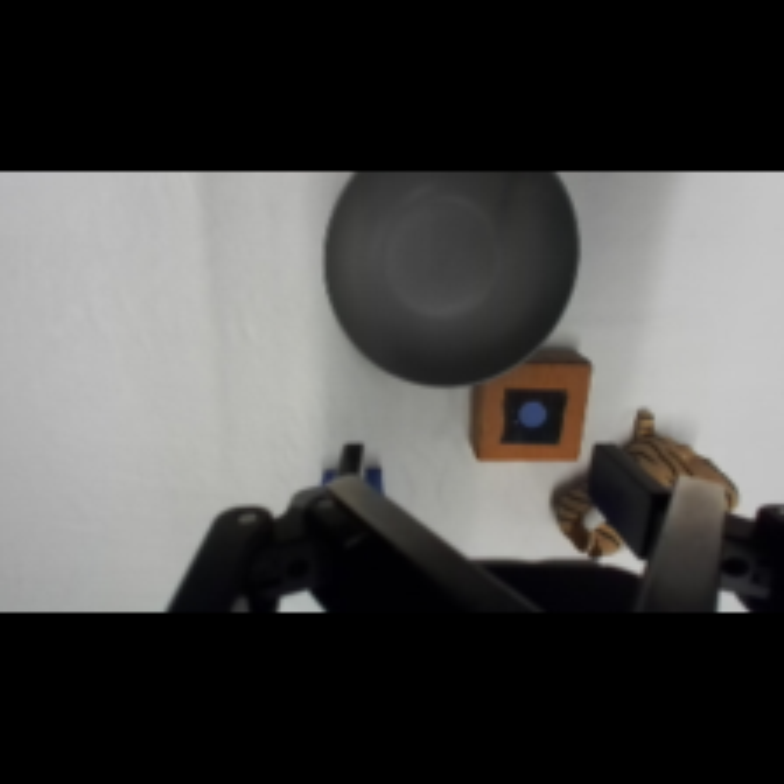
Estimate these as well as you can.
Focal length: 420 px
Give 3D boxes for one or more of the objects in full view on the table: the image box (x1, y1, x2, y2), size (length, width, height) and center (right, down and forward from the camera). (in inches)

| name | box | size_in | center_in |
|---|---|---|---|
| dark gray bowl | [326, 172, 581, 388] | [7.0, 6.2, 2.2] | [1.7, -3.6, 13.2] |

